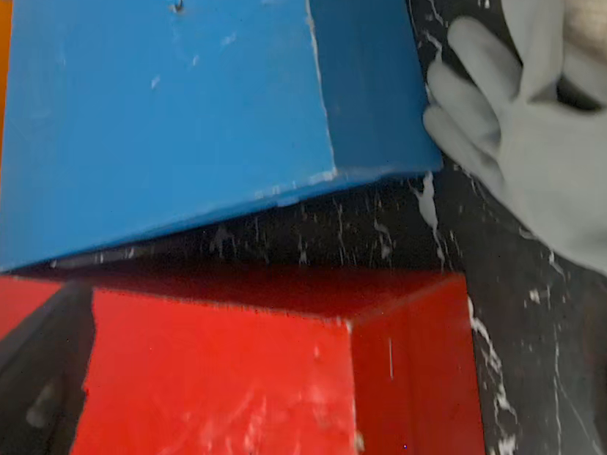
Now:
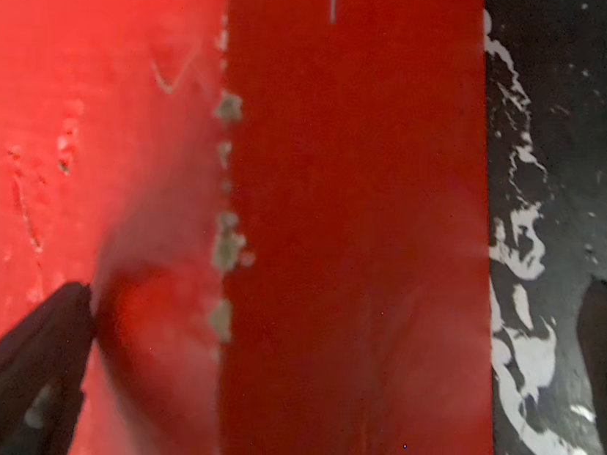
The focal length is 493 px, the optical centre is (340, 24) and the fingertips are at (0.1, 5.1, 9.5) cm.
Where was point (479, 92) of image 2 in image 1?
[470, 357]
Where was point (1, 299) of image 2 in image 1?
out of view
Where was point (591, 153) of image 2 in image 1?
[539, 402]
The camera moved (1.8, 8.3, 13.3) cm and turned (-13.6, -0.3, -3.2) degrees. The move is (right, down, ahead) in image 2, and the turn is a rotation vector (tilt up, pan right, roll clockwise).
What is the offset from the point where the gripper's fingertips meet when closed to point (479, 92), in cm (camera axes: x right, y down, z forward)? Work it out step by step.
Match in image 1: (470, 357)
Lens distortion: small, but non-square pixels can throw off triangulation
Depth by eye ≈ 15.0 cm
Right of the camera ≈ 4.2 cm
Down from the camera ≈ 1.9 cm
From the fingertips = (right, down, depth) − fingertips = (4.2, 1.9, 15.0) − (0.1, 5.1, 9.5) = (4.1, -3.2, 5.5) cm
Would closing now pinch that exact spot? no
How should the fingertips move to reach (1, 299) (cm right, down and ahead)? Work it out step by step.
Match in image 1: out of view, so can't triangulate
Depth by eye ≈ 12.0 cm
Right of the camera ≈ -8.3 cm
Down from the camera ≈ 6.3 cm
From the fingertips = (right, down, depth) − fingertips = (-8.3, 6.3, 12.0) − (0.1, 5.1, 9.5) = (-8.4, 1.2, 2.5) cm
Would closing now pinch that exact spot? no
